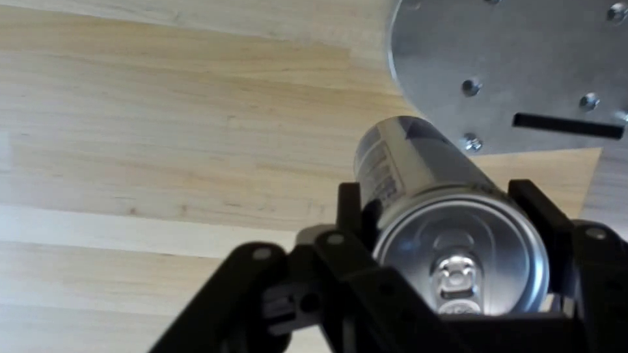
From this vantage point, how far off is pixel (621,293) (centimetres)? The distance between the lens and pixel (621,293) is 9.2 cm.
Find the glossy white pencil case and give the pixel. No glossy white pencil case in view, so I can't say.
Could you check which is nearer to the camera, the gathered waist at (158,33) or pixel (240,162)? I don't see the gathered waist anywhere in the frame.
